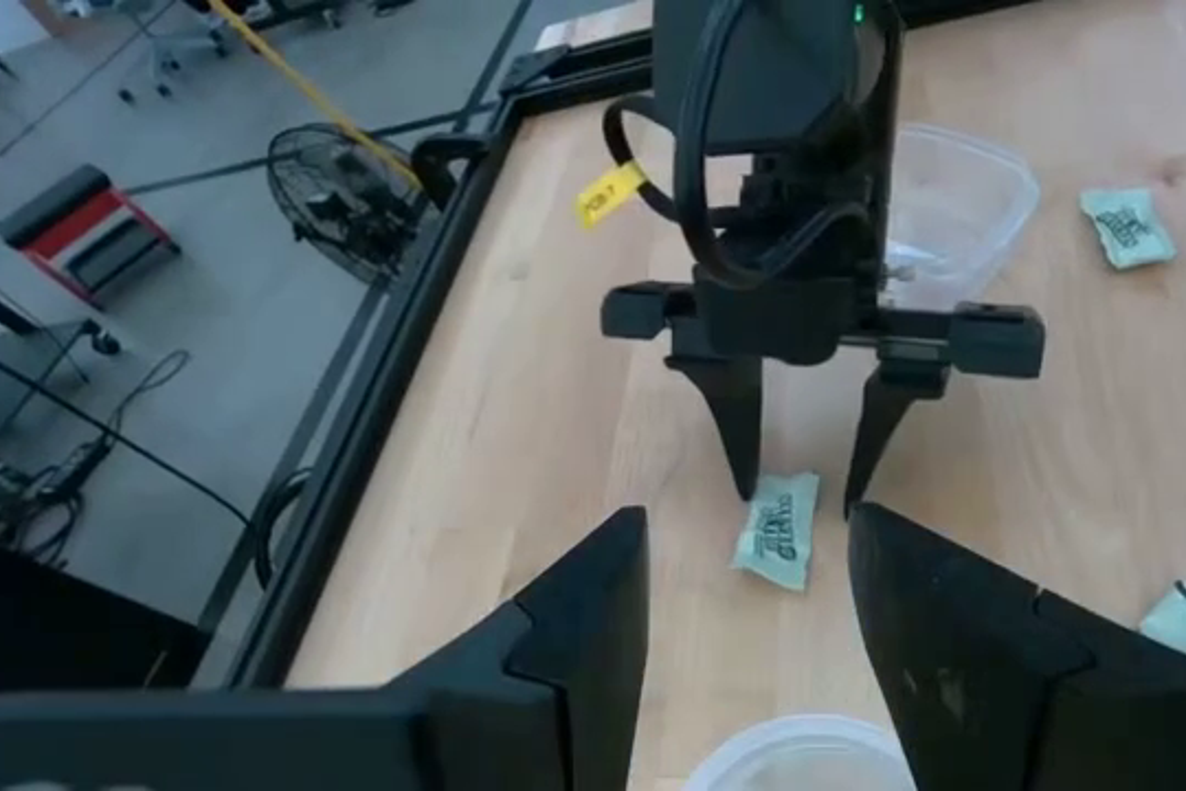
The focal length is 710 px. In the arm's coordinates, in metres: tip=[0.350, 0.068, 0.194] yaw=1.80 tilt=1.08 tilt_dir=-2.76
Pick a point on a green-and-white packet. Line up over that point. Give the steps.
Green-and-white packet: pixel (776, 535)
Where the gripper would land: below the picture
Error right in the picture ~ -0.021 m
Error up in the picture ~ 0.109 m
Picture right, in the arm's axes = (cos(yaw), sin(yaw)) = (cos(1.80), sin(1.80)) = (-0.227, 0.974)
Picture up, in the arm's axes = (-sin(yaw), cos(yaw)) = (-0.974, -0.227)
Move = error right * picture right + error up * picture up = -0.021 * (-0.227, 0.974) + 0.109 * (-0.974, -0.227) = (-0.101, -0.045) m
Target = tip + move = (0.350, 0.068) + (-0.101, -0.045) = (0.249, 0.023) m
Distance to move = sqrt((-0.101)**2 + (-0.045)**2) = 0.111 m
Lined up to begin with (within 0.02 m)? 0.111 >= 0.02, so no
